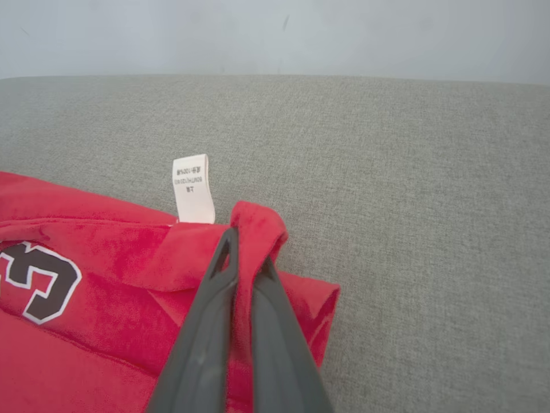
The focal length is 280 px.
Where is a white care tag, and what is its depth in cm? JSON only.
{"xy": [189, 172], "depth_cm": 13.0}
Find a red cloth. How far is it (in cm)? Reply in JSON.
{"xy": [42, 334], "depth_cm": 14.8}
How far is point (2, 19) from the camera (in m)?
0.576
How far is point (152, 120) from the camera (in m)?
0.277
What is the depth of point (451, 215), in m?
0.159
